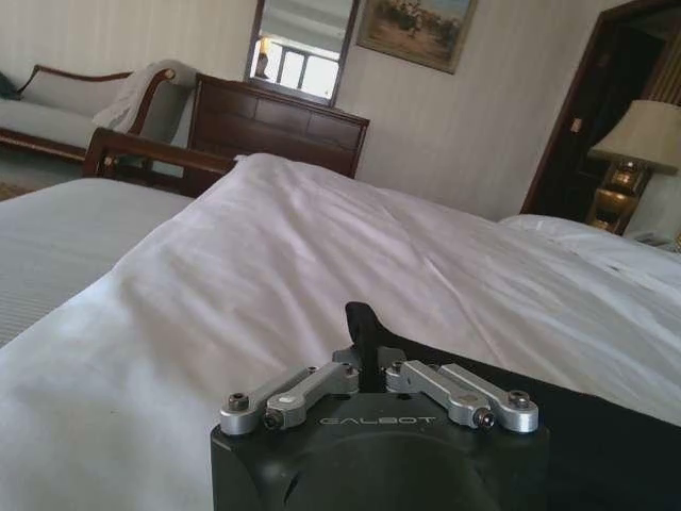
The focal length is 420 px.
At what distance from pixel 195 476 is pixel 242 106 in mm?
2872

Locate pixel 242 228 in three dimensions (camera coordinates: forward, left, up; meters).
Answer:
(0.590, 0.142, 0.046)

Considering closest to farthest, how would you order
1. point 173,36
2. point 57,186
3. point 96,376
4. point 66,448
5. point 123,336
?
point 66,448, point 96,376, point 123,336, point 57,186, point 173,36

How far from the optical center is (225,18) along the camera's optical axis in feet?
9.852

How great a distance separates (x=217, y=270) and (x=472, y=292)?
341mm

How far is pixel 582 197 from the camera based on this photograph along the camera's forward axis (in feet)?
11.318

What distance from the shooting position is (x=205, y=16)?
2.987m

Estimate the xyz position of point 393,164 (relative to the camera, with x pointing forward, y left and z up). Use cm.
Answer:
(346.5, -41.5, 79.9)

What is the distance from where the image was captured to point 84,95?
296.6 cm

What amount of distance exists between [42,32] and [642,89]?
172.19 inches

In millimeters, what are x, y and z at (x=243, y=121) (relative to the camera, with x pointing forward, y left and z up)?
(2792, 666, 930)

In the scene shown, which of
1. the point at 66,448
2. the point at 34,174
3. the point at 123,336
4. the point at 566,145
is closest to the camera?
the point at 66,448

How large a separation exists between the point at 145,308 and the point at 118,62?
134.89 inches

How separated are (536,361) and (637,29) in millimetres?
3755

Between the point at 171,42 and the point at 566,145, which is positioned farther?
the point at 566,145

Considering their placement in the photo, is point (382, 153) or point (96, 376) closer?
point (96, 376)

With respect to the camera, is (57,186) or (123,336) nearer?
(123,336)

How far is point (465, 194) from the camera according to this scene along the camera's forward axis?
3.598 meters

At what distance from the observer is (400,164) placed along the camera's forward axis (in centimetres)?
347.1

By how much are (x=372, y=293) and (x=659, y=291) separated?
89.6 cm

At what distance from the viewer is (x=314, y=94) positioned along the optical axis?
3197 mm

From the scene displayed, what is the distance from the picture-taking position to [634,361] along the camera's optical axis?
51.6 centimetres

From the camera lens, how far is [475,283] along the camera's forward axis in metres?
0.636
